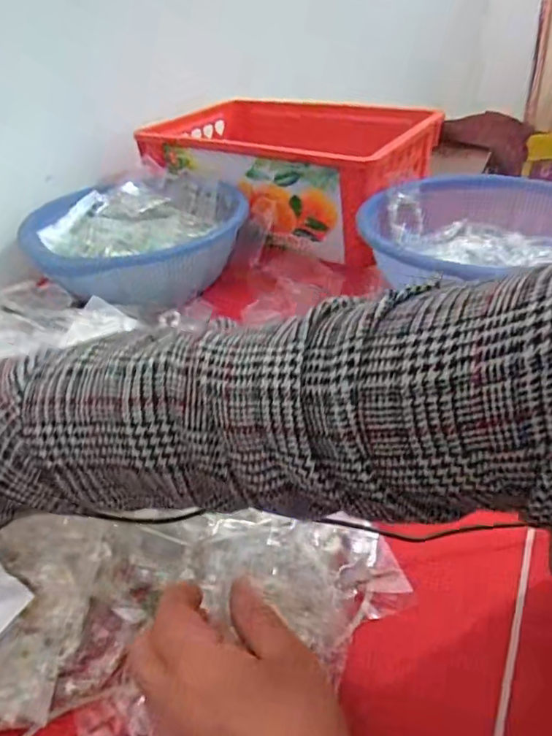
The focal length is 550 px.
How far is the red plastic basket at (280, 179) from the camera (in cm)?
81.2
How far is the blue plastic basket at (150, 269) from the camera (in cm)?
68.4
